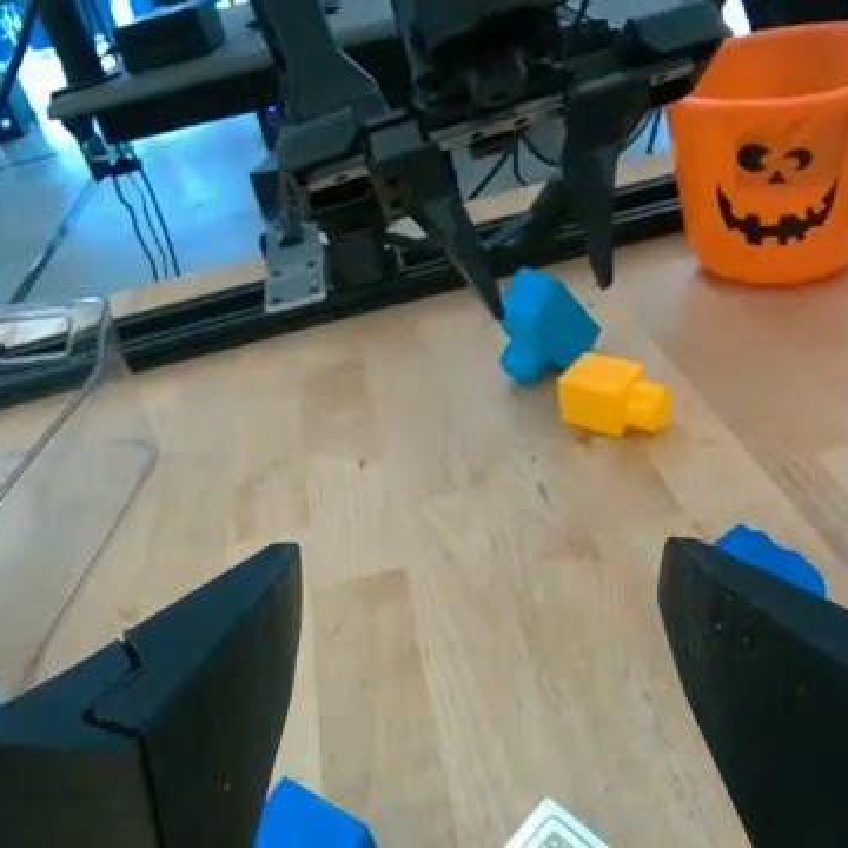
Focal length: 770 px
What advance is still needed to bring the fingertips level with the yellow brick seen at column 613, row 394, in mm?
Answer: 297 mm
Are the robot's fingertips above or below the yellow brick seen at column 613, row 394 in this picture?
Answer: below
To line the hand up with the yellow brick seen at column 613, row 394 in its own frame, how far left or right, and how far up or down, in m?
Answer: 0.100 m to the right, then 0.066 m down
